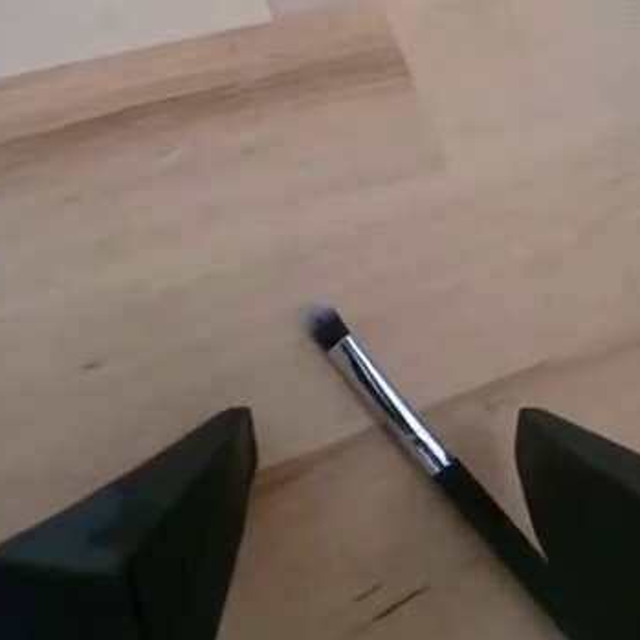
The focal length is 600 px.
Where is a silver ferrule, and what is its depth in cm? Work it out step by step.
Pixel: (351, 358)
Opposite edges: (337, 343), (441, 469)
Span in the image = √((441 − 337)² + (469 − 343)²) = 163 px
Real span ≈ 3.1 cm
Distance = focal length × real span / span in the image = 600 × 3.1 / 163 = 11.4 cm
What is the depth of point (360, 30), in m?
0.13
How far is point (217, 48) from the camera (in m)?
0.12
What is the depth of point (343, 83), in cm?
12.8
